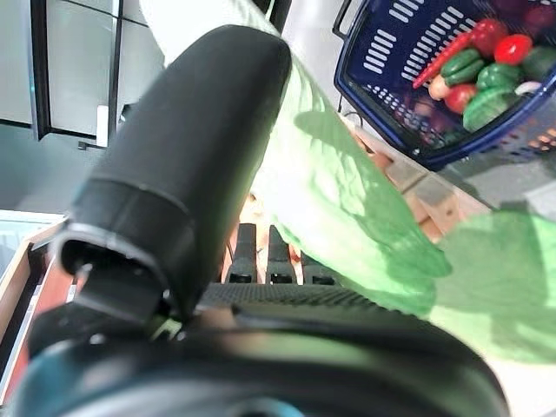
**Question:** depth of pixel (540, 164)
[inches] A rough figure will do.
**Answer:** Estimated at 21 inches.

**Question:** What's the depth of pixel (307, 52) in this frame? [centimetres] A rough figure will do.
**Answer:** 141 centimetres or so.

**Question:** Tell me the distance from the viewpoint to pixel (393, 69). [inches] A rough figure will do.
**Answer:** 26 inches.

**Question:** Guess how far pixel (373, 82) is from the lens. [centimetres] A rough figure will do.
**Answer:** That's 66 centimetres.

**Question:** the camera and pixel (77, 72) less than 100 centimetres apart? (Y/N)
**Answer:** N.

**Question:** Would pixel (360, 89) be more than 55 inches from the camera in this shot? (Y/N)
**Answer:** N.

